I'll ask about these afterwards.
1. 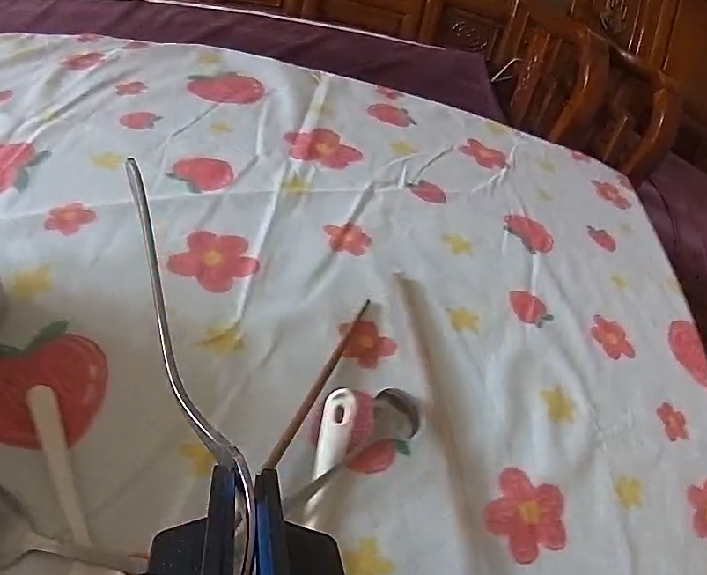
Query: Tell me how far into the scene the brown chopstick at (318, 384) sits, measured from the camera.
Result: 11.5 in.
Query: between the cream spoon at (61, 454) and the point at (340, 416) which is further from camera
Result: The point at (340, 416) is deeper.
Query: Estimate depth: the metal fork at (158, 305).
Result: Close to 11.9 in.
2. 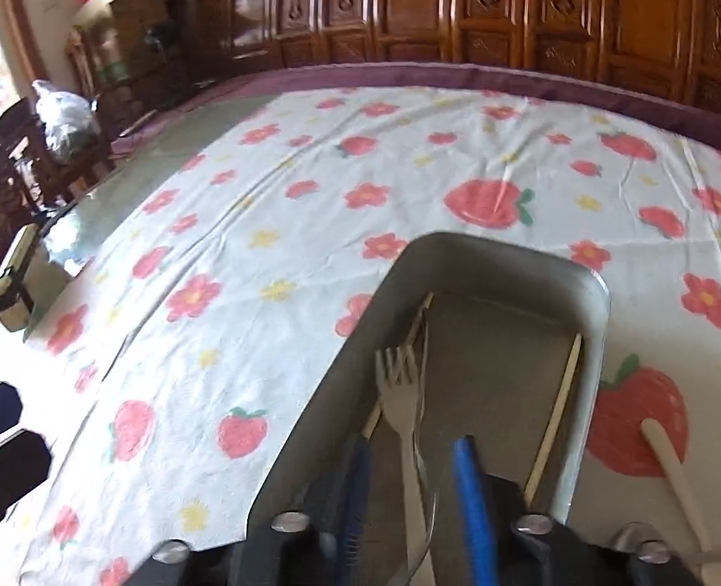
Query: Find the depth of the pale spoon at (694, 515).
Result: Depth: 5.2 in.
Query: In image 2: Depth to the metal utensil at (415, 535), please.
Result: It's 6.5 in away.
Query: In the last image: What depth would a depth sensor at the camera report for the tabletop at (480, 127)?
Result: Somewhere near 17.9 in.
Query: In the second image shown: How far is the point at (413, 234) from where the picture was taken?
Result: Estimated at 12.9 in.
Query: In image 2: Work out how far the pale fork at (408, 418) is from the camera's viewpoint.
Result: That's 8.4 in.
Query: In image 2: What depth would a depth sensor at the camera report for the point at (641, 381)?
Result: 7.8 in, roughly.
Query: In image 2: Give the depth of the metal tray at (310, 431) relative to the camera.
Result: 7.0 in from the camera.
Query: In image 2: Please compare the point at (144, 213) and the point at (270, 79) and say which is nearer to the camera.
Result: Closer: the point at (144, 213)
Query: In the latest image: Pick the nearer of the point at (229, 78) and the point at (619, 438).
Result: The point at (619, 438) is closest.
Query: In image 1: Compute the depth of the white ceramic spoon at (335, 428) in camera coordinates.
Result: It's roughly 10.4 in from the lens.
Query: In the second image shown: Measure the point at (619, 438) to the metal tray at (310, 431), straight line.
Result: About 6.7 in, straight-line.
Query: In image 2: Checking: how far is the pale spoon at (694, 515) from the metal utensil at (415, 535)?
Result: Somewhere around 6.2 in.
